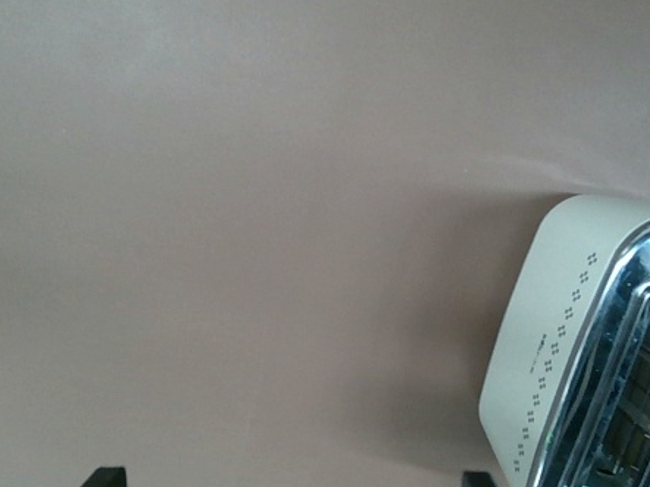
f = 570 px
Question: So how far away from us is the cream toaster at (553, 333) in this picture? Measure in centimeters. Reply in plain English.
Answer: I'd say 39.3 cm.

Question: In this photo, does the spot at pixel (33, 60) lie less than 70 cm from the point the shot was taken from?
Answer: Yes

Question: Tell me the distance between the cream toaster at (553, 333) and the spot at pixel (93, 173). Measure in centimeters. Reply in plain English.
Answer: Around 41.7 cm.

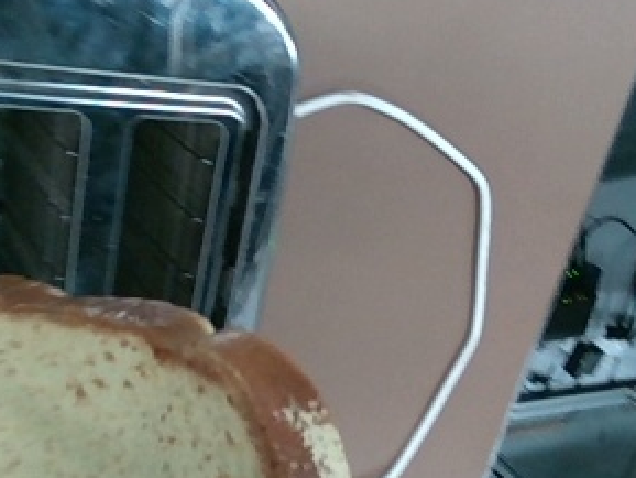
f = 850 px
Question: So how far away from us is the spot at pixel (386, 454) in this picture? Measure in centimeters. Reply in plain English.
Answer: I'd say 71.7 cm.

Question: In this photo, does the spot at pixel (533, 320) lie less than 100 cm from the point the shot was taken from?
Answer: Yes

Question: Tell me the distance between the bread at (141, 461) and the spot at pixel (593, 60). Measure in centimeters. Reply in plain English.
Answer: Around 56.3 cm.

